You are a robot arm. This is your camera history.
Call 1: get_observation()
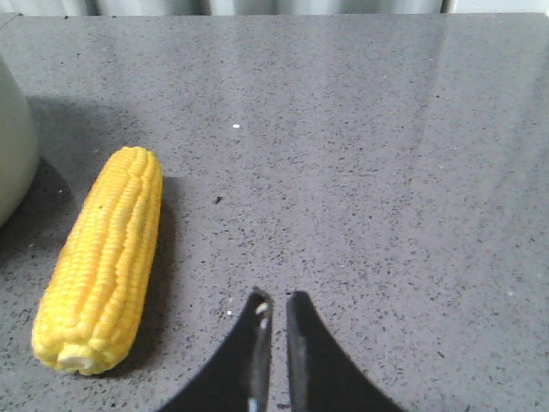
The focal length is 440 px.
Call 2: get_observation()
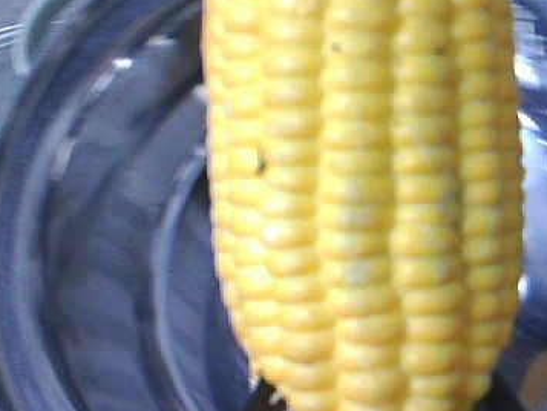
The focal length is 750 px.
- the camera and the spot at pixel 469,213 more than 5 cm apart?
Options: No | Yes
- Yes
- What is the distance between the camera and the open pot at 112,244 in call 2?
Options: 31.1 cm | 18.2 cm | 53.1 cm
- 31.1 cm
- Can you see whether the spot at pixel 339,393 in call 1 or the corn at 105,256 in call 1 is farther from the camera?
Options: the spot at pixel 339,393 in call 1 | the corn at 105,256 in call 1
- the corn at 105,256 in call 1
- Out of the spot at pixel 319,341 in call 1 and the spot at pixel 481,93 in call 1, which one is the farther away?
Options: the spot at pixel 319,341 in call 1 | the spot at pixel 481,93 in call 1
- the spot at pixel 481,93 in call 1
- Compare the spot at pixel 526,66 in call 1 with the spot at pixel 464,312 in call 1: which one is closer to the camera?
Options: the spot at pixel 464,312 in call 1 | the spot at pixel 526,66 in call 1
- the spot at pixel 464,312 in call 1
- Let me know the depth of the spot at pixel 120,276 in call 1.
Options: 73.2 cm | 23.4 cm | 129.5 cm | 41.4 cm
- 23.4 cm
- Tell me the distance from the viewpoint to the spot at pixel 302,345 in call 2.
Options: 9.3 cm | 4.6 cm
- 9.3 cm
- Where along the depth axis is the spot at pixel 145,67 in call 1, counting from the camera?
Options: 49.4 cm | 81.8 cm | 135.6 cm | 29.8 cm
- 49.4 cm
